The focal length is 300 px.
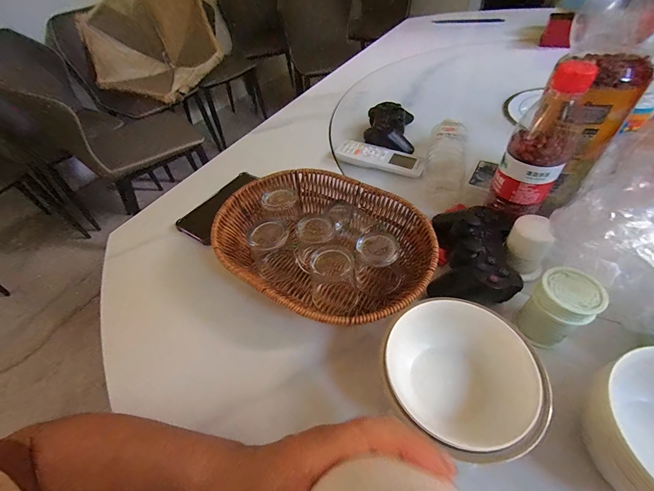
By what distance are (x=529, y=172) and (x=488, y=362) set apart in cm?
21.4

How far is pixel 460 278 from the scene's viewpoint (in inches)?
13.51

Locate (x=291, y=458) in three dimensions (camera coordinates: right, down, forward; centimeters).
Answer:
(-2.0, 11.8, 16.8)

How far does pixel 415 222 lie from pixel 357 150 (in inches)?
9.56

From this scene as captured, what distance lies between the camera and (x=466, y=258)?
34.6cm

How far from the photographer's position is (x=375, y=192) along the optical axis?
1.336 feet

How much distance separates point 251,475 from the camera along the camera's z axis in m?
0.172

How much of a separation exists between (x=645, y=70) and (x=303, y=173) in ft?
1.267

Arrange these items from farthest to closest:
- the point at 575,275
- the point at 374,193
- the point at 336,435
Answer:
1. the point at 374,193
2. the point at 575,275
3. the point at 336,435

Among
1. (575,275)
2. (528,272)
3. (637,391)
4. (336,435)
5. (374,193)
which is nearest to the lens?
(336,435)

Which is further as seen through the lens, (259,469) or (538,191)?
(538,191)

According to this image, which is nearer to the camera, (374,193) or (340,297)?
(340,297)

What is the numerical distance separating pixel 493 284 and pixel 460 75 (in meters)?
0.705

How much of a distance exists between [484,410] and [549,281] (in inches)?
5.16

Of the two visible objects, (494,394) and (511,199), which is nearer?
(494,394)

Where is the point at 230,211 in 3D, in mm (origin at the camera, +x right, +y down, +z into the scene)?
(-130, -46, 409)

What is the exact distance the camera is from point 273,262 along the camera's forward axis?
402mm

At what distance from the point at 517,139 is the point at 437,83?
1.731ft

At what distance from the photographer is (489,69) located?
81.1 centimetres

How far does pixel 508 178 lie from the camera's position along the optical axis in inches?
14.29

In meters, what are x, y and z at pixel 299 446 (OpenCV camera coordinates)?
(-0.015, 0.114, 0.172)

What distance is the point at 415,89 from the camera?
758 millimetres

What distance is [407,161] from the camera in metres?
0.537
